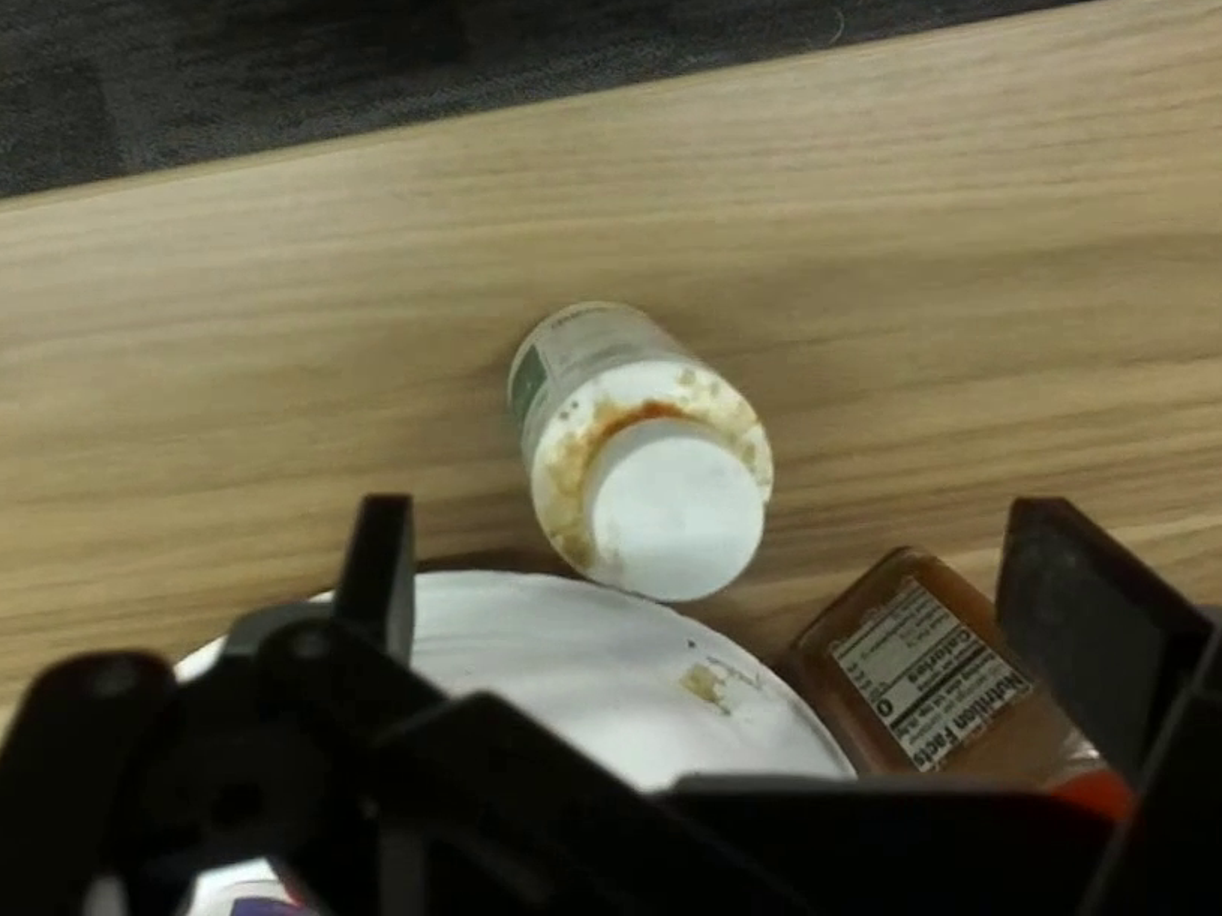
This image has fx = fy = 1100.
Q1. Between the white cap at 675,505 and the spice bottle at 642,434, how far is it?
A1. roughly 1.2 centimetres

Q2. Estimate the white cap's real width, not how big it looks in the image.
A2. roughly 2.8 centimetres

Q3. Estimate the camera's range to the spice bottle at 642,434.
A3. roughly 17.1 centimetres

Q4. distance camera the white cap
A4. roughly 16.7 centimetres

